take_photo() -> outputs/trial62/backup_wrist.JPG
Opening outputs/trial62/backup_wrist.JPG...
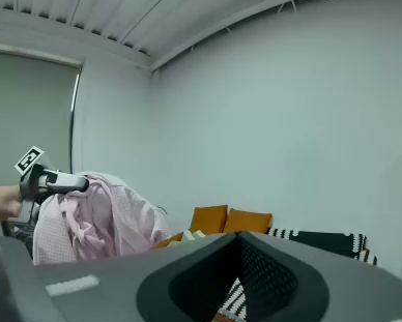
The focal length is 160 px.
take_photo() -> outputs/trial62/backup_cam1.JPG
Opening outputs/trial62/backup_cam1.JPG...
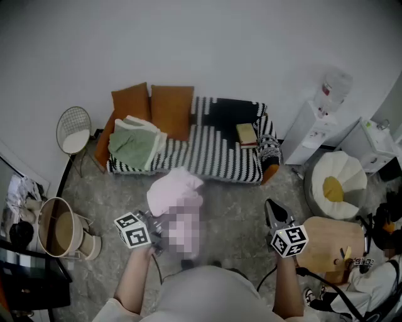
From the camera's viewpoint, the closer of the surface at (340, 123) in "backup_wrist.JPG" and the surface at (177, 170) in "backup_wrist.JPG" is the surface at (340, 123) in "backup_wrist.JPG".
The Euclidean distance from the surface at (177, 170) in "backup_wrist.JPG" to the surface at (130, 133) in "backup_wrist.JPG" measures 0.85 metres.
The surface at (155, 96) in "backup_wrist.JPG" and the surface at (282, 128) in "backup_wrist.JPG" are 1.95 metres apart.
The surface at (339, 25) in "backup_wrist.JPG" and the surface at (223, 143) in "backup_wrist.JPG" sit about 1.52 metres from each other.
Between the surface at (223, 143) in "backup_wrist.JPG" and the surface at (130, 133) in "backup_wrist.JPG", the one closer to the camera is the surface at (223, 143) in "backup_wrist.JPG".
